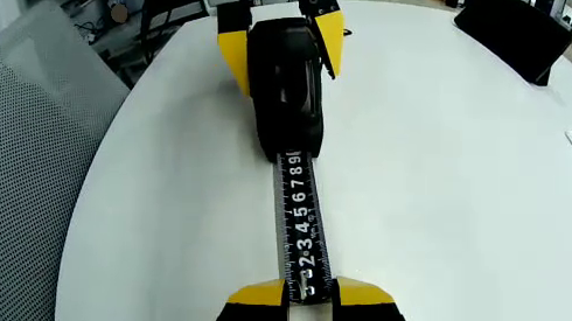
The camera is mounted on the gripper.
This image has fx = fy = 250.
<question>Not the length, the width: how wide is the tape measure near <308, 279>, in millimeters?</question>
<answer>25</answer>
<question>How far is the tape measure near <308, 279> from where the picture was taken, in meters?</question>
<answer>0.117</answer>
